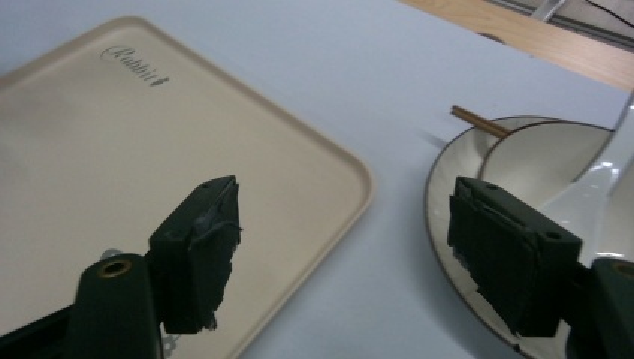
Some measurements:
Q: Find the distance between the surface at 292,211 and the plate @ 441,198. I need it in m. A rough figure will do. Format: JSON
A: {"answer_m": 0.11}
Q: How far away does the surface at 59,115 sit from the point where this was shot? I need it in m. A rough figure will do. Format: JSON
A: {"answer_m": 0.32}
Q: Range to the plate @ 441,198? I need it in m. A rough figure will do. Format: JSON
A: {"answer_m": 0.23}
Q: camera to the surface at 376,196 distance pls
I need it in m. A rough figure will do. Format: JSON
A: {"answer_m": 0.26}
